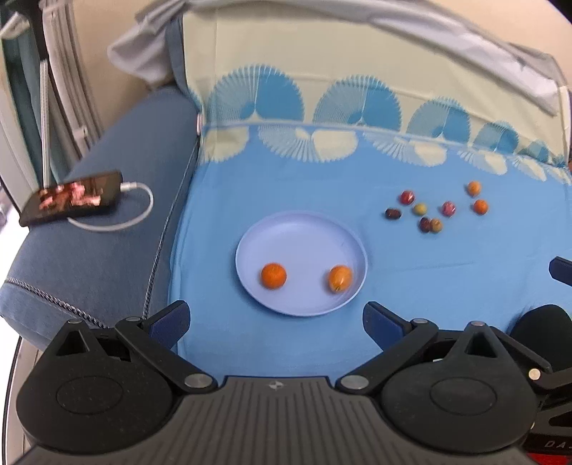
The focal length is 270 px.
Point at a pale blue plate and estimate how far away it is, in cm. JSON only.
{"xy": [304, 229], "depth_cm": 45.7}
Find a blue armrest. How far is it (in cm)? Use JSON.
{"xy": [140, 155], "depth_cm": 39.4}
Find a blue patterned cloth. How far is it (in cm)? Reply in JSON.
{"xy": [286, 186], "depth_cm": 55.9}
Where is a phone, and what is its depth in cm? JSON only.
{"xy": [72, 202], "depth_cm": 26.3}
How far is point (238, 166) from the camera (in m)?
0.613
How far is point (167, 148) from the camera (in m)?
0.459
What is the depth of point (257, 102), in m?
0.644
